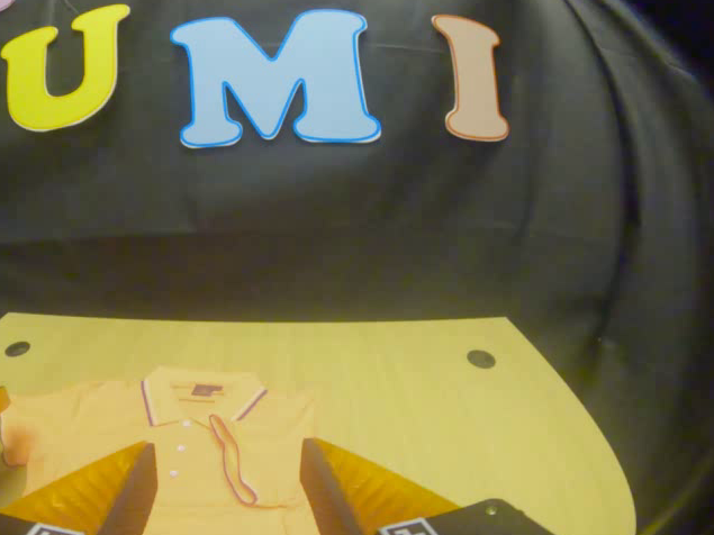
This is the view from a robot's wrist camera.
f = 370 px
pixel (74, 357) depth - 41.9 cm.
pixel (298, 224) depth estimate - 60.7 cm.
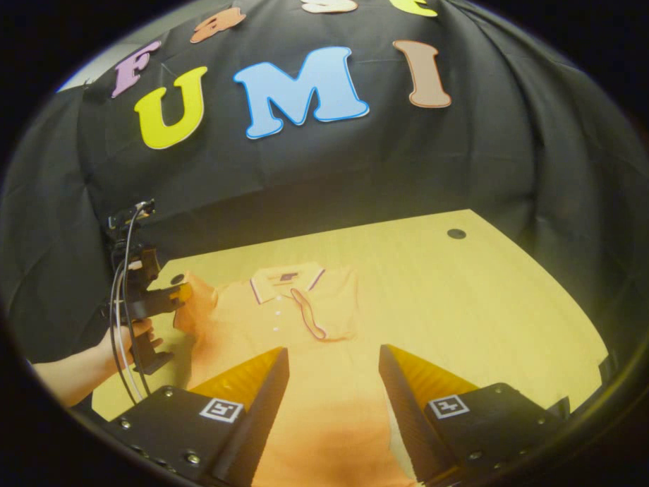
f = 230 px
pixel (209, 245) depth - 70.9 cm.
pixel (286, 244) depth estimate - 64.5 cm.
